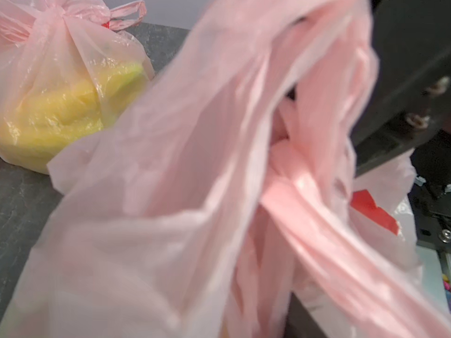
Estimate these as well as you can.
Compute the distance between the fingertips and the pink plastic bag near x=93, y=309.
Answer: 47mm
